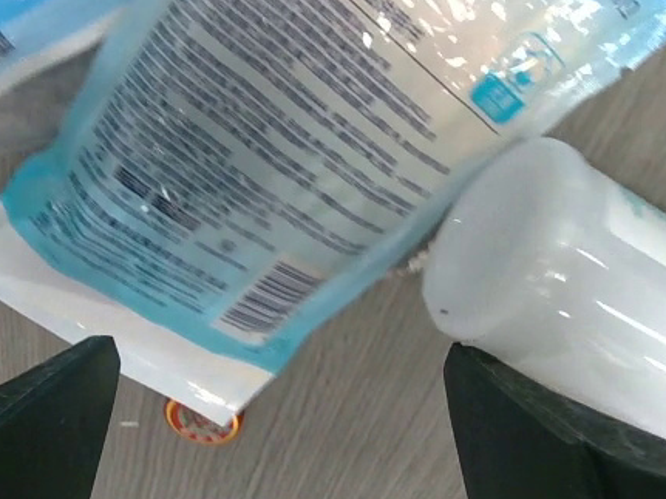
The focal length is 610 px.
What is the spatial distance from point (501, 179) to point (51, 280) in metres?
0.117

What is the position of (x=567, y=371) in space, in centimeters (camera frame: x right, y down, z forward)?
(4.8, 2.5, 12.7)

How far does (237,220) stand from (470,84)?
58 mm

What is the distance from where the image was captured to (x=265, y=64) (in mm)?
122

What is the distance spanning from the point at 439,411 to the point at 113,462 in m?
0.123

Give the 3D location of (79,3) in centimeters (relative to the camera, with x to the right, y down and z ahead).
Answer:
(-5.1, -5.0, 12.2)

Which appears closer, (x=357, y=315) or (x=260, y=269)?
(x=260, y=269)

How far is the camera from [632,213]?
0.125 meters

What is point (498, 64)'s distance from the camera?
0.408 ft

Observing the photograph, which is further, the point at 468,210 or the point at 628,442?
the point at 468,210

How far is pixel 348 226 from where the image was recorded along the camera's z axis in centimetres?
14.4

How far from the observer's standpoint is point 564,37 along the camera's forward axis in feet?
0.397

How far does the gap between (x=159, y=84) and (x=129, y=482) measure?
0.543ft

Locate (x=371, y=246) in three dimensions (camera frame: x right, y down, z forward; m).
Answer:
(0.009, -0.001, 0.149)

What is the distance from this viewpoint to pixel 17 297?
163 millimetres

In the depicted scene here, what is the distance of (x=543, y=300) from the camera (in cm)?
12.3

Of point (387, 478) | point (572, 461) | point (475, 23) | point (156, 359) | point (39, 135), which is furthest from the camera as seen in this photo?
point (387, 478)

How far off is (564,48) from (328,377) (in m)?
0.112

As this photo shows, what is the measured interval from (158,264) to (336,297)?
1.81 inches

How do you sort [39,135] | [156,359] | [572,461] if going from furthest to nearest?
[156,359] > [39,135] > [572,461]

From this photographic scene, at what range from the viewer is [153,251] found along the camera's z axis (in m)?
0.144

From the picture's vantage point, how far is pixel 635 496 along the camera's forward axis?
0.231ft

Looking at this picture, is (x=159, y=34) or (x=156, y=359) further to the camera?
(x=156, y=359)
